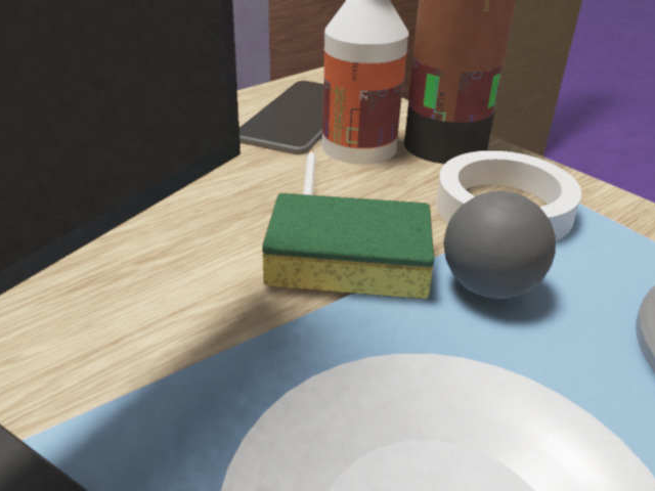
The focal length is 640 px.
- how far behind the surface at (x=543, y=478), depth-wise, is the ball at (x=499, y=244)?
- 2.9 inches.
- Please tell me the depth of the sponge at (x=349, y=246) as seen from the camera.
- 15.7 inches.
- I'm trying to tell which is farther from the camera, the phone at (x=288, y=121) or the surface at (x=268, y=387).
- The phone at (x=288, y=121).
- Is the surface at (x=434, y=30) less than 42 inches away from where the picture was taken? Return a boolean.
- True
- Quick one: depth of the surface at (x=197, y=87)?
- 12.6 inches.
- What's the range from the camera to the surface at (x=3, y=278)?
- 10.3 inches.
